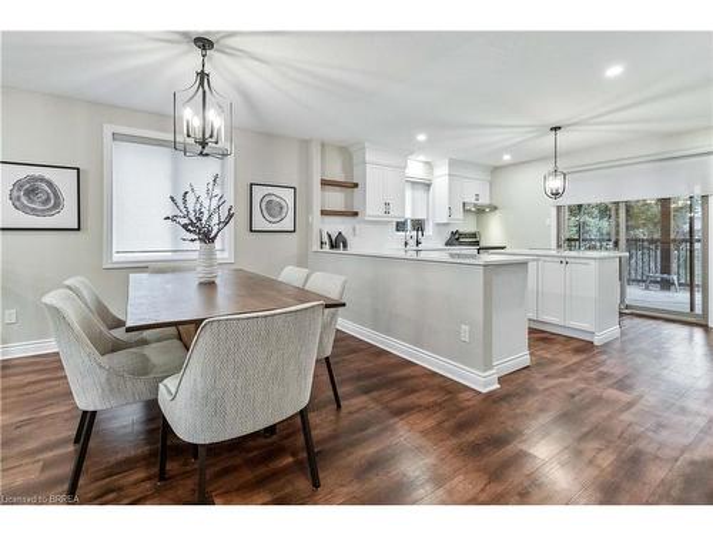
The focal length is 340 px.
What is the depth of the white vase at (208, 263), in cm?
248.2
